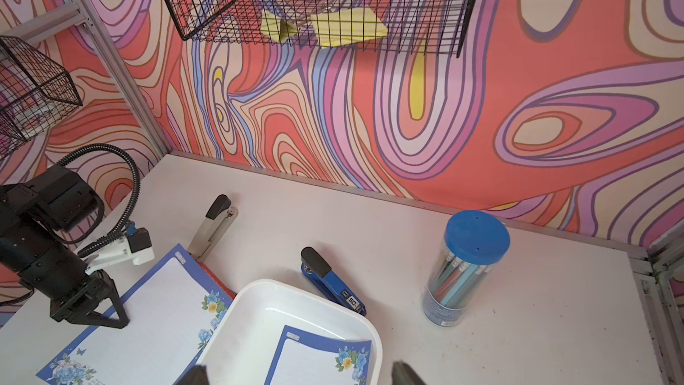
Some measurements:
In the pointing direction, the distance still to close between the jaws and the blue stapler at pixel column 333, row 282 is 34.7 centimeters.
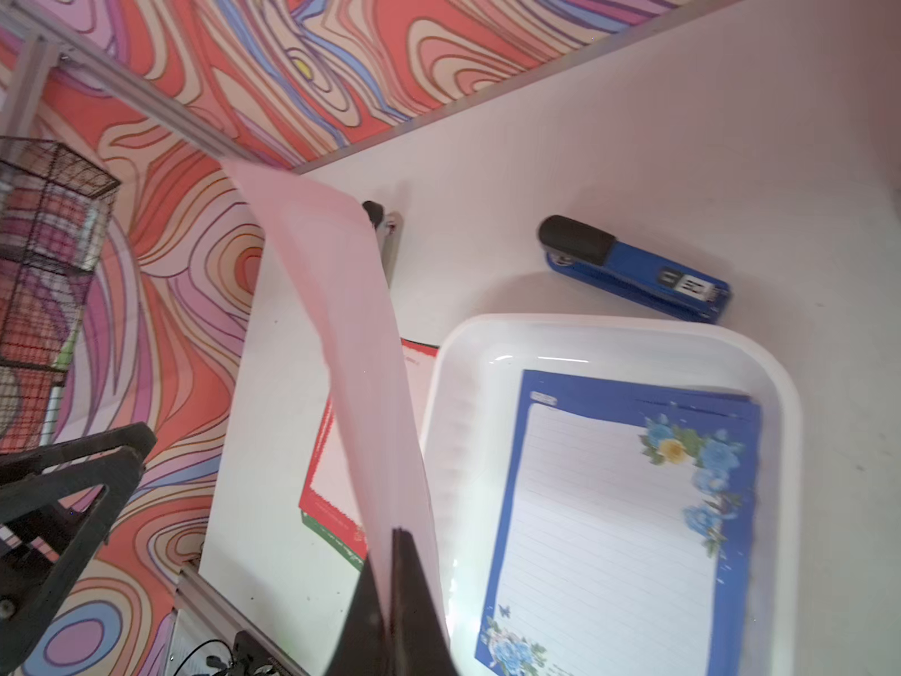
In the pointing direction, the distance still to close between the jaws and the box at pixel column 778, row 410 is 13.1 centimeters.
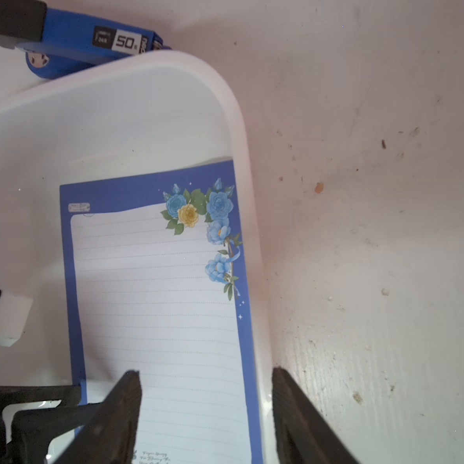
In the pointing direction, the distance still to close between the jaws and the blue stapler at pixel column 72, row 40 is 16.9 centimeters.
